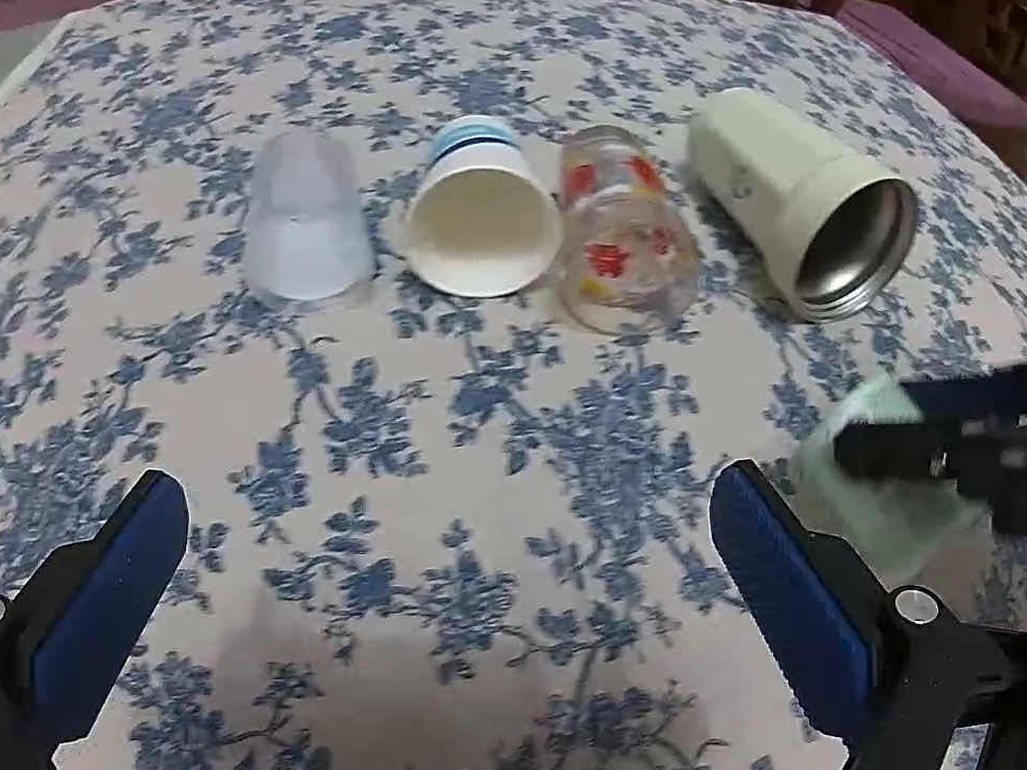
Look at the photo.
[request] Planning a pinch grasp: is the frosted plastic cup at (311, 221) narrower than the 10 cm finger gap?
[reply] yes
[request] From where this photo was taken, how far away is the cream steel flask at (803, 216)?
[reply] 27.5 cm
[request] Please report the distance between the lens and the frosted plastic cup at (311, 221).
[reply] 28.6 cm
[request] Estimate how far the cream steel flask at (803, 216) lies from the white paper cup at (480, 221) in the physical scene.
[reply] 15.5 cm
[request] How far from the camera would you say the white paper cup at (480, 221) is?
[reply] 29.4 cm
